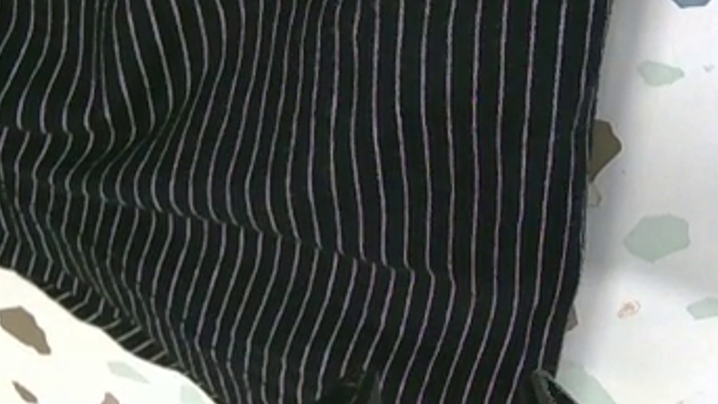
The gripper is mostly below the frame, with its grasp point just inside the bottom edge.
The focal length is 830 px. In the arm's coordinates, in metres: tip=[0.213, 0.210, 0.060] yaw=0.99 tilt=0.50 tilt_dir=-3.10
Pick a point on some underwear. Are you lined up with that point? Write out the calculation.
Underwear: at (235, 55)
Going straight down, the gripper lands at: (501, 294)
Error right in the image ≈ -0.060 m
Error up in the image ≈ 0.049 m
Image right, in the arm's axes = (cos(yaw), sin(yaw)) = (cos(0.99), sin(0.99)) = (0.549, 0.836)
Image up, in the arm's axes = (-sin(yaw), cos(yaw)) = (-0.836, 0.549)
Move = error right × image right + error up × image up = -0.060 × (0.549, 0.836) + 0.049 × (-0.836, 0.549) = (-0.074, -0.023) m
New position = tip + move = (0.213, 0.210) + (-0.074, -0.023) = (0.139, 0.187) m
Distance to move = √((-0.074)² + (-0.023)²) = 0.077 m
Lined up (within 0.02 m)? 0.077 ≥ 0.02, so no
